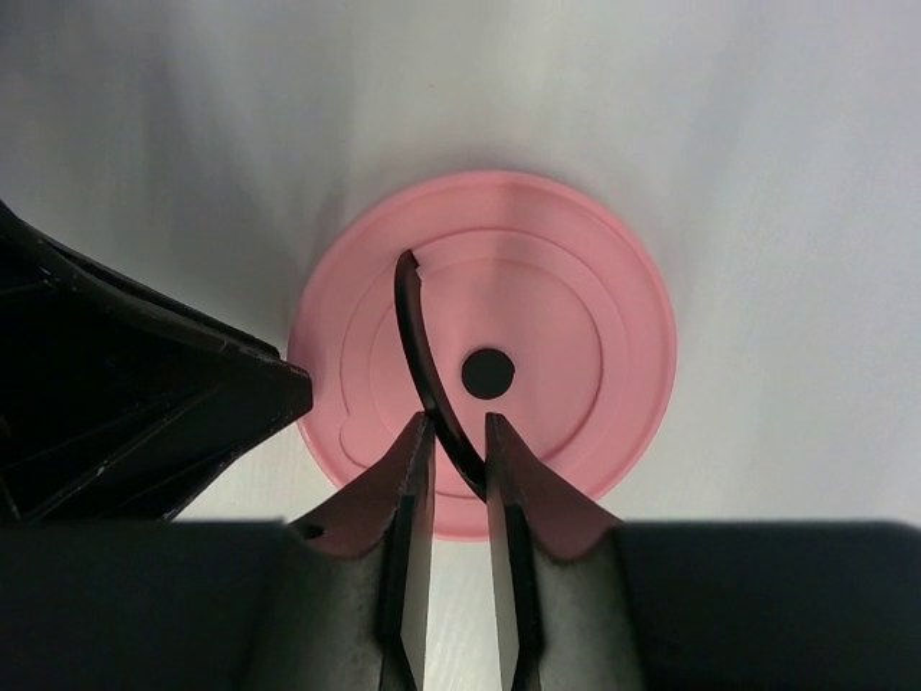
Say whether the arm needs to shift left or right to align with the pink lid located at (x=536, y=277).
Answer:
right
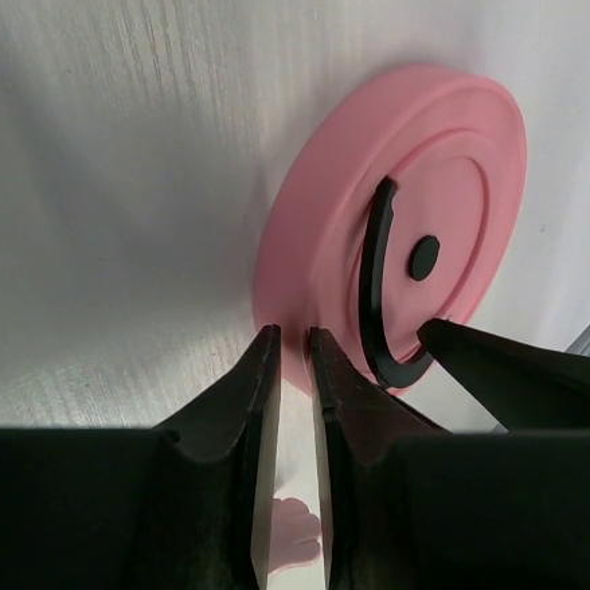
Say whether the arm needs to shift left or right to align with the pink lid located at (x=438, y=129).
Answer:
right
